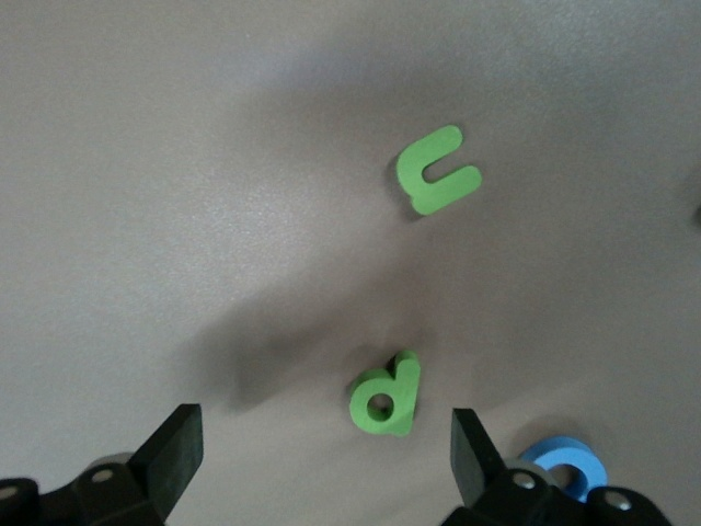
Please estimate how far the surface at (139, 333) lies from the surface at (593, 146). I need it in cm. 17.6 centimetres
what depth is the surface at (139, 333) at
I need it in cm. 16.1 centimetres
Could you check which is nearer to the camera, the surface at (438, 129) or the surface at (650, 374)? the surface at (438, 129)
Looking at this photo, what's the depth of the surface at (593, 146)? I need it in cm. 14.2 centimetres
the camera and the surface at (108, 418) less than 31 centimetres apart? Answer yes or no. yes
Give me the range from the camera to the surface at (456, 61). I need it in cm. 13.7 centimetres
Tell me how far it is between the surface at (108, 418) and the surface at (650, 374). I need it in cm. 21.3 centimetres
